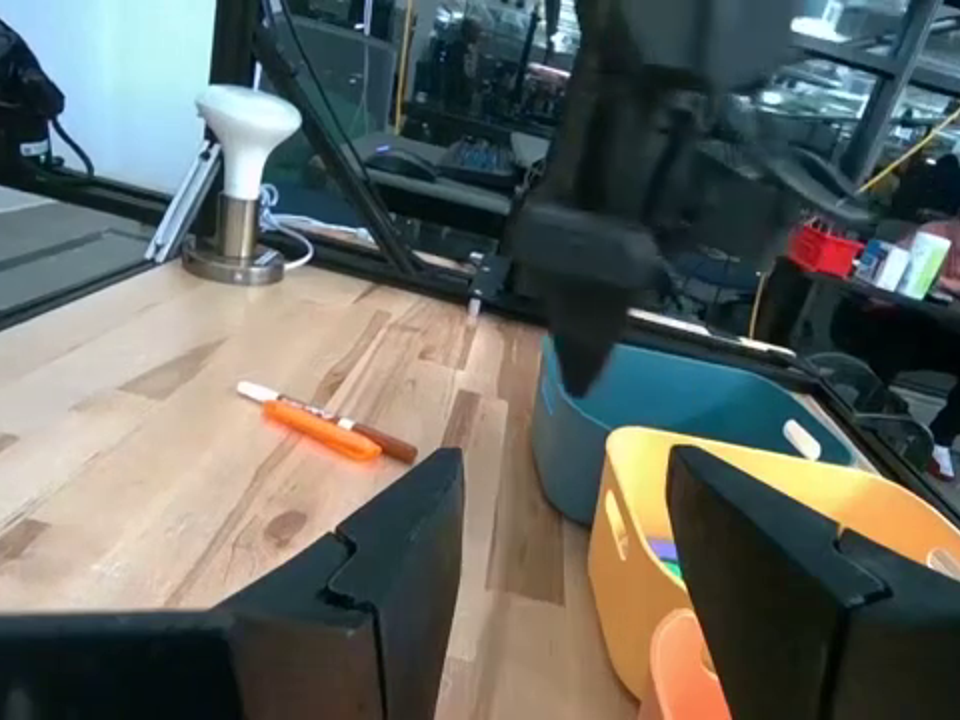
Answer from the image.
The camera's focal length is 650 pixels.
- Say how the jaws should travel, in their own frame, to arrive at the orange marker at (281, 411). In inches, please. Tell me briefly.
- Shift 6.3 inches left, 5.0 inches down and 11.8 inches forward.
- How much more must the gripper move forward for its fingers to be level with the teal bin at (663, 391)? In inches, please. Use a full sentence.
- The gripper's remaining advance to be level with the teal bin at (663, 391) is 15.0 inches.
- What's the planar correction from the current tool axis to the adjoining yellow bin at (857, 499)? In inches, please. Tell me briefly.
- Move the gripper 8.0 inches right and 6.3 inches down.
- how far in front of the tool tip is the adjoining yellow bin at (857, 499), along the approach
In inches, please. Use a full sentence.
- The axial distance from the jaws to the adjoining yellow bin at (857, 499) is 9.5 inches.
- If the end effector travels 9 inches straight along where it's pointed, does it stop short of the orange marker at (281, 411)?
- yes
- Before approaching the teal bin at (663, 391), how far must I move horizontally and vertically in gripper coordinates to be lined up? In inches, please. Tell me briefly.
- Move the gripper 4.5 inches right and 5.8 inches down.
